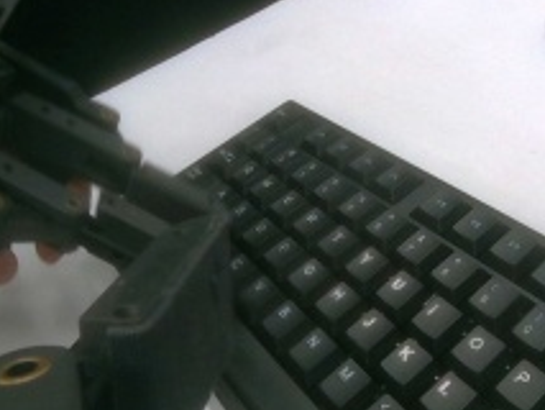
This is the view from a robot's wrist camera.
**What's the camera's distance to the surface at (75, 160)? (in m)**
0.22 m

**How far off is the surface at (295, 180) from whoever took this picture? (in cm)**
27 cm

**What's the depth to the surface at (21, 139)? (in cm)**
22 cm

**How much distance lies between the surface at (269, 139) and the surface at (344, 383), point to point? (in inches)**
6 in

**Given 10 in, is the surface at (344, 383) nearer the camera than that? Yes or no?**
Yes

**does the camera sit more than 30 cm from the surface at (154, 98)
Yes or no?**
Yes

